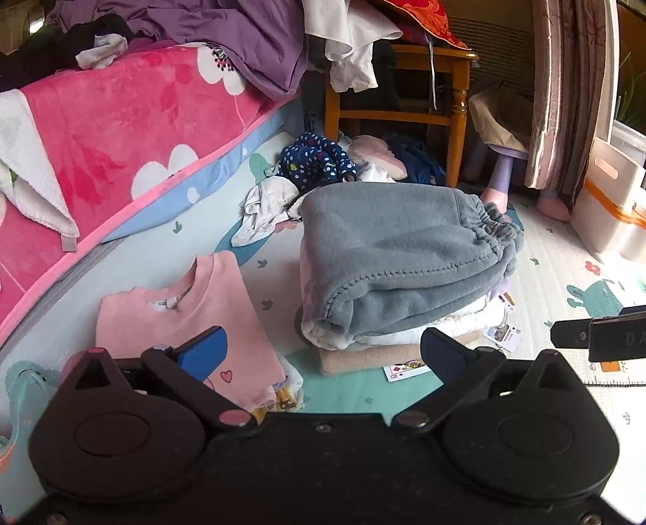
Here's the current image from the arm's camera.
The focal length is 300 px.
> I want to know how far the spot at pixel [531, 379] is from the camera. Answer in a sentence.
The spot at pixel [531, 379] is at a depth of 6.4 cm.
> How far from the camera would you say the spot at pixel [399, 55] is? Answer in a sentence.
The spot at pixel [399, 55] lies at roughly 59.1 cm from the camera.
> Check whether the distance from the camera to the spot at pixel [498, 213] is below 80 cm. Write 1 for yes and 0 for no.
1
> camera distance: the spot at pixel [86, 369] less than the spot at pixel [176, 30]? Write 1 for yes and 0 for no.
1
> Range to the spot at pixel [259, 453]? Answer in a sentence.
The range from the camera to the spot at pixel [259, 453] is 4.9 cm.
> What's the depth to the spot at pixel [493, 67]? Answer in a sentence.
As far as I can tell, the spot at pixel [493, 67] is 75.3 cm from the camera.
